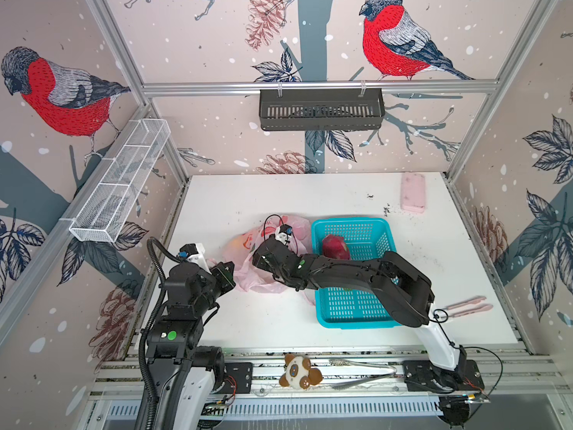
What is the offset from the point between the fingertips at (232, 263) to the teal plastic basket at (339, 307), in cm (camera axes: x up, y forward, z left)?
-16.1, 11.2, -30.4
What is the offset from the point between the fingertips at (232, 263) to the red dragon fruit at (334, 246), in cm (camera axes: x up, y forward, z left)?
1.8, 15.9, -29.3
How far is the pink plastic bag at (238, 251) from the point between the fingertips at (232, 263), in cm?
17.4
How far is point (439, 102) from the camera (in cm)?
103.2
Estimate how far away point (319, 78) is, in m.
0.985
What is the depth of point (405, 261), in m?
0.562
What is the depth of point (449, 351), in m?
0.611
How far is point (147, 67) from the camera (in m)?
0.927
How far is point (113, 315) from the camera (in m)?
0.826
